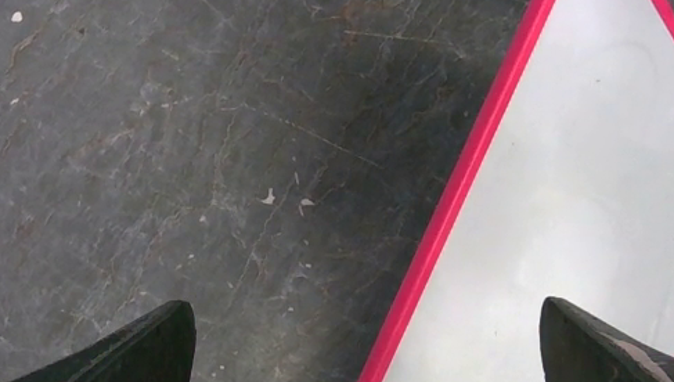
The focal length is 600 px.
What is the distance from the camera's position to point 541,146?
0.214 metres

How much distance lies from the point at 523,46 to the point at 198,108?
0.263 m

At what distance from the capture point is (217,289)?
40.3 centimetres

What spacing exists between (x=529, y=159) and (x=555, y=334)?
93 millimetres

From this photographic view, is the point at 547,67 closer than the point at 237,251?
Yes

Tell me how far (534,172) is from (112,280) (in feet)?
0.981

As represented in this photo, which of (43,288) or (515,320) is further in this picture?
(43,288)

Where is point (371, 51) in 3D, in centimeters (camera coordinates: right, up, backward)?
(2.4, 9.2, -40.9)

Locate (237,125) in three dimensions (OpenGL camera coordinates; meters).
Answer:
(-0.065, 0.043, -0.408)

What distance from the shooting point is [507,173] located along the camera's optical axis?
206 mm

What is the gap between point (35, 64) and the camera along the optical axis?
0.412 meters

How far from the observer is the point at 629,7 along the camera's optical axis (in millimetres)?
224

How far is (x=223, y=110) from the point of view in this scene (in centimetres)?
40.9

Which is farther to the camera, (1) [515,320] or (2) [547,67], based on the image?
(1) [515,320]

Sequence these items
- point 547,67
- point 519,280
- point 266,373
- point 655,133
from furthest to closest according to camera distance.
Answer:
point 266,373
point 655,133
point 519,280
point 547,67

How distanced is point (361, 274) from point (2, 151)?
25.2cm

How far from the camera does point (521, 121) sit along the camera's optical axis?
203 mm

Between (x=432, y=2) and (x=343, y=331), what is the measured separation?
23.0 cm

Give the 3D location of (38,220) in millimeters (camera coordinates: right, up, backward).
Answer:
(-198, -21, -408)

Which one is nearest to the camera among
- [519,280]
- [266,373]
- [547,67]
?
[547,67]

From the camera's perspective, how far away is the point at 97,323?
1.325ft

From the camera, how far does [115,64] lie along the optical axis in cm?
41.1
